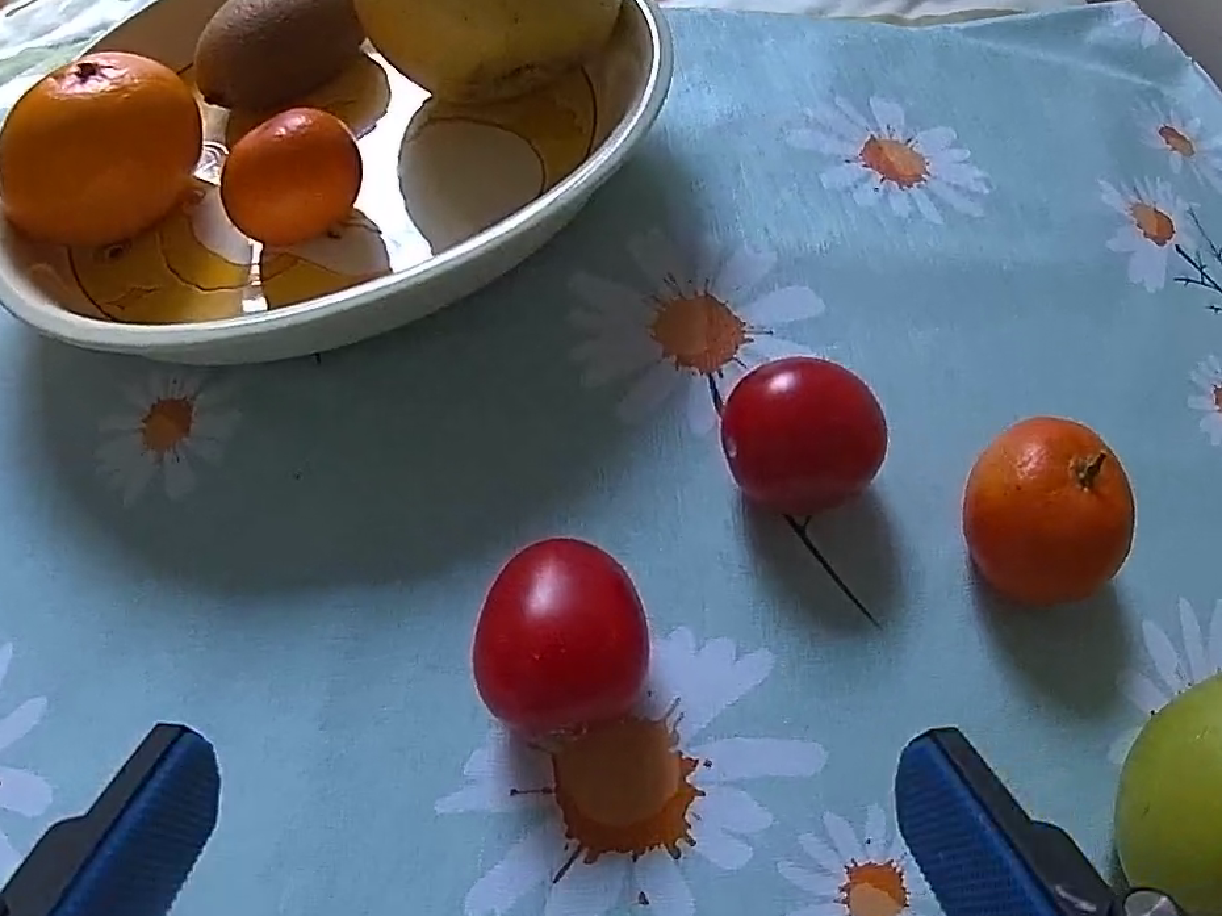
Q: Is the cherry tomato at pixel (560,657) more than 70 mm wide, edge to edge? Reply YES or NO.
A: NO
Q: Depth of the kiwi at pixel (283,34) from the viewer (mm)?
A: It's roughly 197 mm from the lens.
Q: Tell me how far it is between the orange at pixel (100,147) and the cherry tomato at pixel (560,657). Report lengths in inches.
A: It's about 6.4 in.
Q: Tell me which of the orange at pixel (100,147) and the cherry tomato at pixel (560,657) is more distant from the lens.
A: The orange is the farther one.
